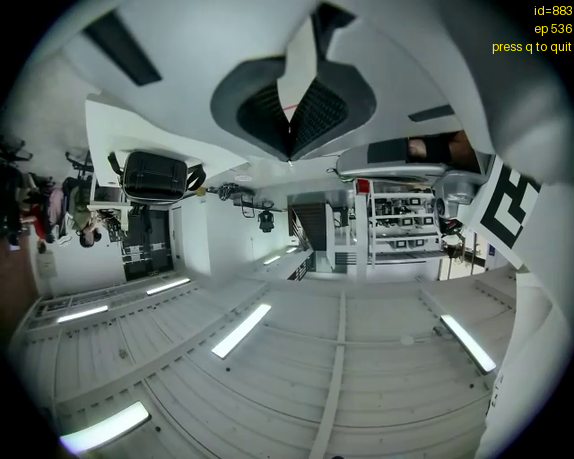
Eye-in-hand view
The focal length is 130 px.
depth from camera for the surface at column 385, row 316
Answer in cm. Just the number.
189

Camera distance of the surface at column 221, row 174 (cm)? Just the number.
239

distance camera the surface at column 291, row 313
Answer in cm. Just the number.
242

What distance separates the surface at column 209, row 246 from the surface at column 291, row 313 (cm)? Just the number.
254

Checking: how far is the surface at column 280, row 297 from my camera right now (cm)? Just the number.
308

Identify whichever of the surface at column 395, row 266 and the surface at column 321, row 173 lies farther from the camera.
surface at column 395, row 266

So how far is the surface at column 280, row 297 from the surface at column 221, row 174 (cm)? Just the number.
306

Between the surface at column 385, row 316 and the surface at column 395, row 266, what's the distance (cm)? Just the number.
412

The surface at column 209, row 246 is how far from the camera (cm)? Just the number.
320

